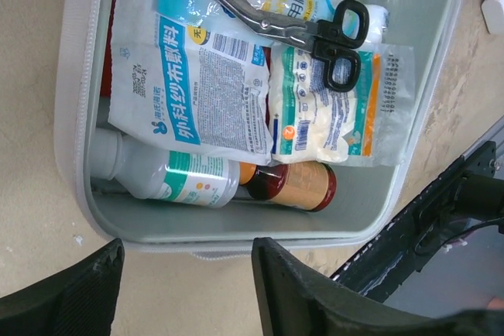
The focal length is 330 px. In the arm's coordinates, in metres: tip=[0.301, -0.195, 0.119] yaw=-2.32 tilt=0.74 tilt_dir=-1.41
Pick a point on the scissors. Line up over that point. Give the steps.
Scissors: pixel (319, 38)
Going straight down, the gripper lands at: (146, 205)
Offset right in the picture ~ 0.127 m
Offset up in the picture ~ 0.104 m
Picture right, in the arm's axes = (cos(yaw), sin(yaw)) = (cos(-2.32), sin(-2.32)) = (-0.681, -0.732)
Picture up, in the arm's axes = (-sin(yaw), cos(yaw)) = (0.732, -0.681)
Move = offset right * picture right + offset up * picture up = 0.127 * (-0.681, -0.732) + 0.104 * (0.732, -0.681) = (-0.010, -0.164) m
Target = tip + move = (0.301, -0.195) + (-0.010, -0.164) = (0.291, -0.359) m
Distance to move = sqrt((-0.010)**2 + (-0.164)**2) = 0.164 m
Lined up before the move (within 0.02 m)? 0.164 >= 0.02, so no
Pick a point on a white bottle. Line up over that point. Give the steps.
White bottle: pixel (162, 174)
Going straight down, the gripper lands at: (146, 205)
Offset right in the picture ~ 0.008 m
Offset up in the picture ~ 0.020 m
Picture right, in the arm's axes = (cos(yaw), sin(yaw)) = (cos(-2.32), sin(-2.32)) = (-0.681, -0.732)
Picture up, in the arm's axes = (-sin(yaw), cos(yaw)) = (0.732, -0.681)
Move = offset right * picture right + offset up * picture up = 0.008 * (-0.681, -0.732) + 0.020 * (0.732, -0.681) = (0.009, -0.019) m
Target = tip + move = (0.301, -0.195) + (0.009, -0.019) = (0.310, -0.214) m
Distance to move = sqrt(0.009**2 + (-0.019)**2) = 0.021 m
Lined up before the move (within 0.02 m)? 0.021 >= 0.02, so no
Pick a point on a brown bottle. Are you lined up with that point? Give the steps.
Brown bottle: pixel (296, 185)
Going straight down, the gripper lands at: (146, 205)
Offset right in the picture ~ 0.118 m
Offset up in the picture ~ -0.001 m
Picture right, in the arm's axes = (cos(yaw), sin(yaw)) = (cos(-2.32), sin(-2.32)) = (-0.681, -0.732)
Picture up, in the arm's axes = (-sin(yaw), cos(yaw)) = (0.732, -0.681)
Move = offset right * picture right + offset up * picture up = 0.118 * (-0.681, -0.732) + (-0.001) * (0.732, -0.681) = (-0.081, -0.086) m
Target = tip + move = (0.301, -0.195) + (-0.081, -0.086) = (0.220, -0.281) m
Distance to move = sqrt((-0.081)**2 + (-0.086)**2) = 0.118 m
Lined up (within 0.02 m)? 0.118 >= 0.02, so no
